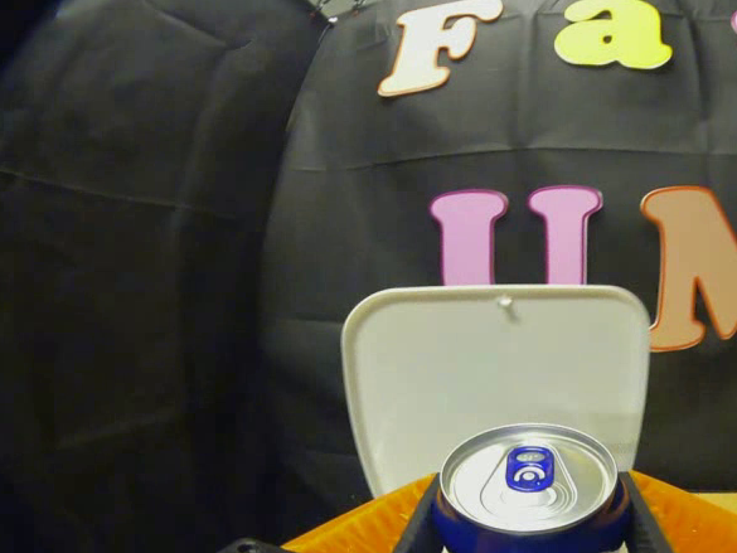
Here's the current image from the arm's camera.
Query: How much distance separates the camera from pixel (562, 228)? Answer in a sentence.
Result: The estimated depth of pixel (562, 228) from the camera is 54.5 centimeters.
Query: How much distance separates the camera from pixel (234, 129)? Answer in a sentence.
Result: The estimated depth of pixel (234, 129) from the camera is 72.7 centimeters.
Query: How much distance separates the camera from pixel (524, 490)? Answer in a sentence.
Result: The estimated depth of pixel (524, 490) from the camera is 10.6 centimeters.
